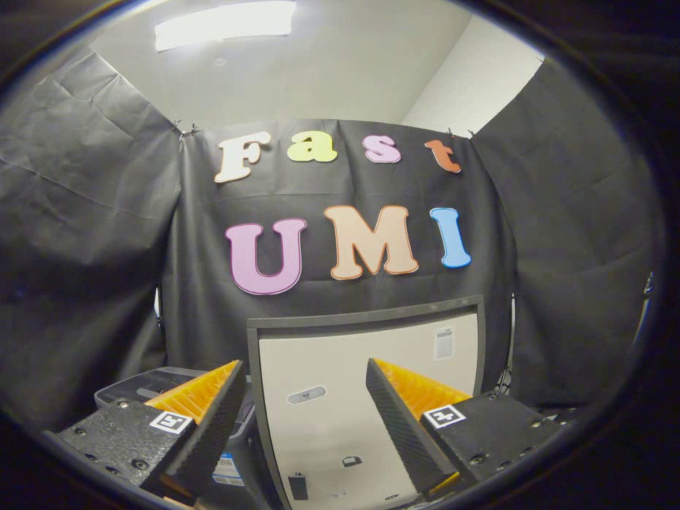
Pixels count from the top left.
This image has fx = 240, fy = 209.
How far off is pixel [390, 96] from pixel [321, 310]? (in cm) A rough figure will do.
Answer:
Approximately 271 centimeters.
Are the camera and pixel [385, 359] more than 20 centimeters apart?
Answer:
Yes.
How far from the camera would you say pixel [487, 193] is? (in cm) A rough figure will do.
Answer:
Approximately 96 centimeters.
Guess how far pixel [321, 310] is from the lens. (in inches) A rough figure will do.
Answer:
Approximately 30 inches.
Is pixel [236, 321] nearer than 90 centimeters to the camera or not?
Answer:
Yes.
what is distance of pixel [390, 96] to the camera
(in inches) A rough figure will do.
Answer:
Approximately 82 inches.
